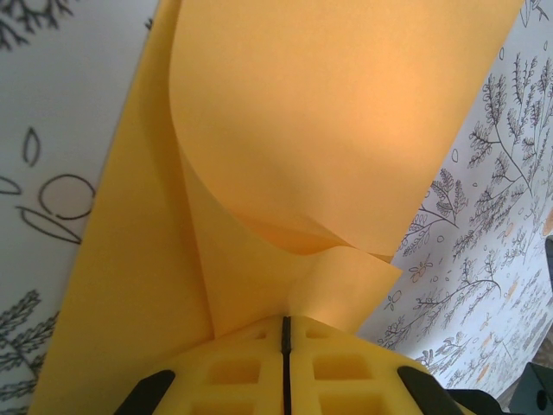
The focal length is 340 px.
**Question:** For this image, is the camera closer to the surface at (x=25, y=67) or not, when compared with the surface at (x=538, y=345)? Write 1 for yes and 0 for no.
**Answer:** 1

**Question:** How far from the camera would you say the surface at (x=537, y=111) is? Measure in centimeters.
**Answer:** 15.5

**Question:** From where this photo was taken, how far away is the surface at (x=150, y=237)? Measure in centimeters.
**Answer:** 6.0

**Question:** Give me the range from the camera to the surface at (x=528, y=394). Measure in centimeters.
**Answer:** 12.5

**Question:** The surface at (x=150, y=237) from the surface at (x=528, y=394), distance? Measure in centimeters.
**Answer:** 14.8

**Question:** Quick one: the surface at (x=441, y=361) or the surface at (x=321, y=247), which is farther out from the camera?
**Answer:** surface at (x=441, y=361)

